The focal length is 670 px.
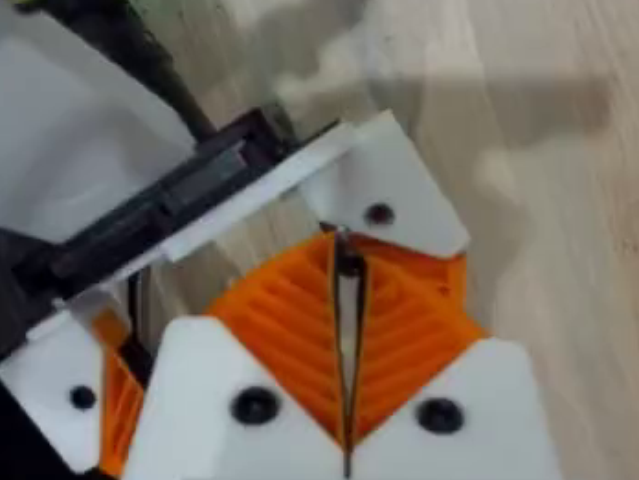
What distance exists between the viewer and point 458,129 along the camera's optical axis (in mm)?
391

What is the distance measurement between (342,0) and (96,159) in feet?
0.776

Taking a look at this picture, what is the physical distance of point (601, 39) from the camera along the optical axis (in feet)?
1.215

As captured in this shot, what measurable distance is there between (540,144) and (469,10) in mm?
87

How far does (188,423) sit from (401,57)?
29.6 cm

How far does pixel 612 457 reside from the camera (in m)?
0.425

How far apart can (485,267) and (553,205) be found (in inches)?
2.13

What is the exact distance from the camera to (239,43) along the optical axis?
1.295ft

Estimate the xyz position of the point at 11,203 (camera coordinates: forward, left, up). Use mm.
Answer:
(186, 85, 10)

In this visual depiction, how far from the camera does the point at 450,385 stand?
14.2 centimetres

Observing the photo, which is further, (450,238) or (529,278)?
(529,278)

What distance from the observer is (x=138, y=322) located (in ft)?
1.454

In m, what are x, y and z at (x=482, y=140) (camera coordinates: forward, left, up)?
(0.391, -0.095, 0.058)

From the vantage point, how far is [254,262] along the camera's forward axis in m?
0.425

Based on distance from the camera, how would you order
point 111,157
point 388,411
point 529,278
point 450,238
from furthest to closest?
1. point 529,278
2. point 450,238
3. point 111,157
4. point 388,411

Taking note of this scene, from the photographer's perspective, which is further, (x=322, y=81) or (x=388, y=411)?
(x=322, y=81)

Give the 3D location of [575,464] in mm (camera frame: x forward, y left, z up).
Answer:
(429, -164, -144)

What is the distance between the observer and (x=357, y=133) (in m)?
0.219

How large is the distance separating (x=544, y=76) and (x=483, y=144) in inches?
1.97

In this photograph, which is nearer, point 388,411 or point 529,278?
point 388,411

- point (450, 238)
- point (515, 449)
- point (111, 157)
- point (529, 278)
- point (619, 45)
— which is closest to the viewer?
point (515, 449)

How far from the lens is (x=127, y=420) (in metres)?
0.261

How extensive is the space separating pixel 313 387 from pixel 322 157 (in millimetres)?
81
